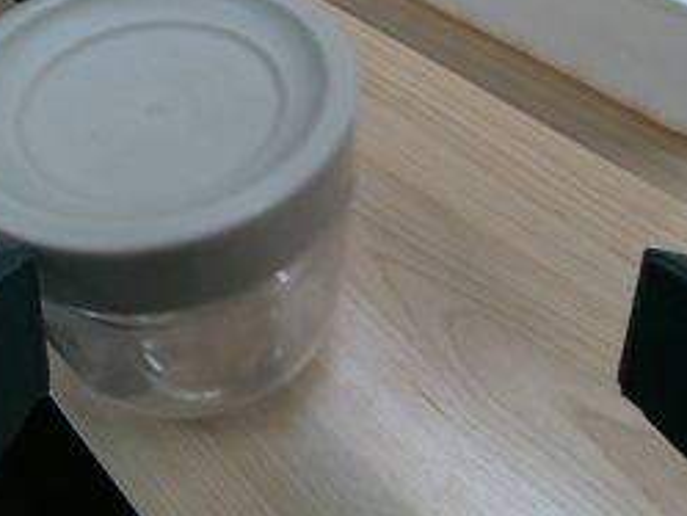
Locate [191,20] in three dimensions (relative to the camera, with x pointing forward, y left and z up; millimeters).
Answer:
(125, 33, 52)

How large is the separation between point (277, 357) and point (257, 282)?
0.055 meters

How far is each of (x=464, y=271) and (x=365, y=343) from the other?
0.041m

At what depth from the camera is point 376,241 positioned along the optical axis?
0.197 metres

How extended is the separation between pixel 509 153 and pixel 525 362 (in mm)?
82

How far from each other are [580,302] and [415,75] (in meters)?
0.111

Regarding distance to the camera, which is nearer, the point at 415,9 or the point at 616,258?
the point at 616,258

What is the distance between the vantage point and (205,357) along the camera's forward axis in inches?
5.32

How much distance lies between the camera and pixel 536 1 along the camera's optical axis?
22.4 centimetres

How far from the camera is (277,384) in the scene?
158mm

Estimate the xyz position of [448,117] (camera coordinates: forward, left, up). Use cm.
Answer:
(23.2, -3.9, 5.4)

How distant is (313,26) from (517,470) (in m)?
0.119

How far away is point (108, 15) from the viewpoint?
12.5 centimetres

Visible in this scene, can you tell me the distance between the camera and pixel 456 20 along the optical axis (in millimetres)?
267

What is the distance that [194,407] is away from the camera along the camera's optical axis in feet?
0.485

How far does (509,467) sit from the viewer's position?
160mm

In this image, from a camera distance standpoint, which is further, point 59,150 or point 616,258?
point 616,258

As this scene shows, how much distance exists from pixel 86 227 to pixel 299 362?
0.284ft

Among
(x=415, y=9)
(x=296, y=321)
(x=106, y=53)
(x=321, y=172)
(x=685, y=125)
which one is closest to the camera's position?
(x=321, y=172)

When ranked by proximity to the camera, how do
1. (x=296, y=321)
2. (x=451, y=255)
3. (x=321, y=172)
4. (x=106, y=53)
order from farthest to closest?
(x=451, y=255) → (x=296, y=321) → (x=106, y=53) → (x=321, y=172)

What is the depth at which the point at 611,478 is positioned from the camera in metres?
0.160

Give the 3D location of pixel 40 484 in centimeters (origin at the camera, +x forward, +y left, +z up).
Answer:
(15.1, 7.9, -5.9)

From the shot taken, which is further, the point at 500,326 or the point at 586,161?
the point at 586,161
